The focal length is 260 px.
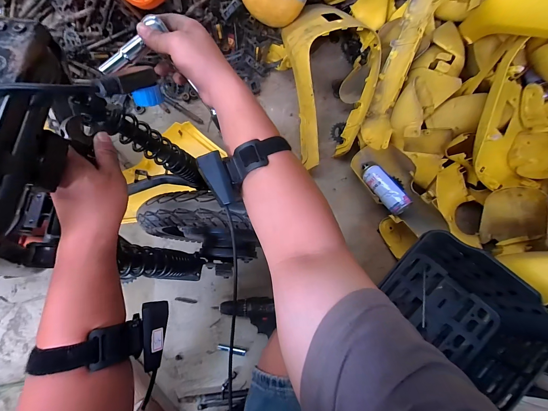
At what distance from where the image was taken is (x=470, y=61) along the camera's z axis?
0.87 m

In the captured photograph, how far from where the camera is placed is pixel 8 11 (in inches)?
39.29

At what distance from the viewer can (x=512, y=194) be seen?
770mm

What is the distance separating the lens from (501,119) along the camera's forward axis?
796 millimetres

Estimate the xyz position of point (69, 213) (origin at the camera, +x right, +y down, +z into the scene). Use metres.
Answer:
(-0.217, 0.008, 0.269)

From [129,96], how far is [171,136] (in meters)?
0.24

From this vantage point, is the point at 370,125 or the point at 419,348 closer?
the point at 419,348

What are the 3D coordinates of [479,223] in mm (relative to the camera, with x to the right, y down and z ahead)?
(620, 54, 777)

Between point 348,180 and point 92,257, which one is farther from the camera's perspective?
point 348,180

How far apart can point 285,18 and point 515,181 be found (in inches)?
35.84

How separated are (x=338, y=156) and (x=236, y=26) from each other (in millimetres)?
614

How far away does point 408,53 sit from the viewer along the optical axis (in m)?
0.79

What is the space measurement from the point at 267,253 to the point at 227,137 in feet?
0.52

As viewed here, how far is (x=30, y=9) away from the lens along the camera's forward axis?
0.99 metres

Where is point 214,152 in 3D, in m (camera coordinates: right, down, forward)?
(-0.076, -0.067, 0.321)

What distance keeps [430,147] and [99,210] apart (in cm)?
90.5

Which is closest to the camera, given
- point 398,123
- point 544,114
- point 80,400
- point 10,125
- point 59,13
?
point 10,125

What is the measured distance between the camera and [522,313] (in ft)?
2.03

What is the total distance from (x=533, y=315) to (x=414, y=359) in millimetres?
645

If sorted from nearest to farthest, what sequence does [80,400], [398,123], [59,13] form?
[80,400], [398,123], [59,13]

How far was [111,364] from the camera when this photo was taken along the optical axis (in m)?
0.25

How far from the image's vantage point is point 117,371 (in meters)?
0.25

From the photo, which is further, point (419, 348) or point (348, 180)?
point (348, 180)
